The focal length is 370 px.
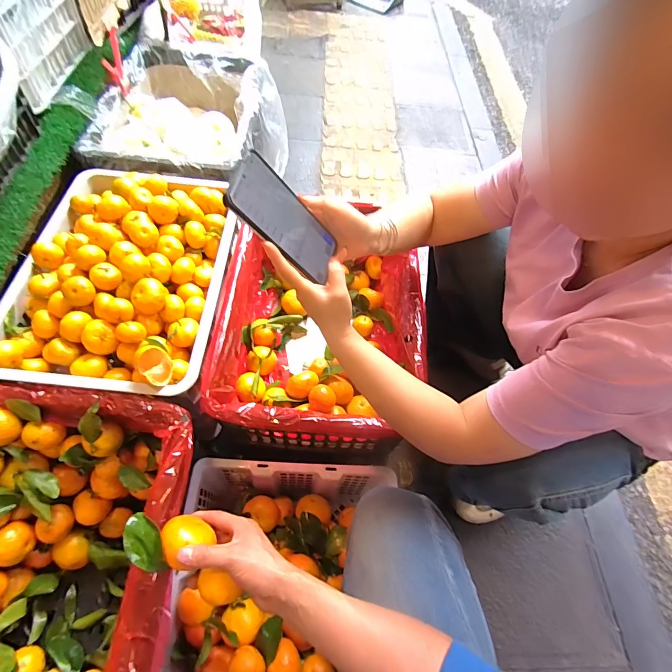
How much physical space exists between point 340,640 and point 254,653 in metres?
0.221

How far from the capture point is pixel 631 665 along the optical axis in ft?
2.168

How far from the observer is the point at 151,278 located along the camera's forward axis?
0.597 metres

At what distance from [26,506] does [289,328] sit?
518 mm

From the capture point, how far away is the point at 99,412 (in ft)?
1.740

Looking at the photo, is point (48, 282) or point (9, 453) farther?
point (48, 282)

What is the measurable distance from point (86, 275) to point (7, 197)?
0.655 feet

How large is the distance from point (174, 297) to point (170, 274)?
0.052 metres

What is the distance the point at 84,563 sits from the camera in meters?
0.596

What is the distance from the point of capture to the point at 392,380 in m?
0.454

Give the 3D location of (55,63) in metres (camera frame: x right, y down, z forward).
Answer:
(-0.571, -0.554, 0.760)

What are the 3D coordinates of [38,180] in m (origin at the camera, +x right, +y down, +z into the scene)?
(-0.534, -0.279, 0.665)

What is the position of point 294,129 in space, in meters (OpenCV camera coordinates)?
(-0.144, -0.714, 1.308)

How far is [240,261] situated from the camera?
26.50 inches

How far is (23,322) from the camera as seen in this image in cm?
60.4

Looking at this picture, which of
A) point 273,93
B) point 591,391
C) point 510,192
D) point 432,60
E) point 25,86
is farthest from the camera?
point 432,60

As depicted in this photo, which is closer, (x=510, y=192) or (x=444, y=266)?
(x=510, y=192)

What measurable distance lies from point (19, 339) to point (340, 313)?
0.524 m

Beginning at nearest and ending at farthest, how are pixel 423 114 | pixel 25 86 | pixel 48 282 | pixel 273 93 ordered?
pixel 48 282 < pixel 25 86 < pixel 273 93 < pixel 423 114

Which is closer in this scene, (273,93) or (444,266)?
(444,266)

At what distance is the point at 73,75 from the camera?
784mm

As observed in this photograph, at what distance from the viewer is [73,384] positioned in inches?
21.14

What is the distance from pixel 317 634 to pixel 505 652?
49.0 centimetres
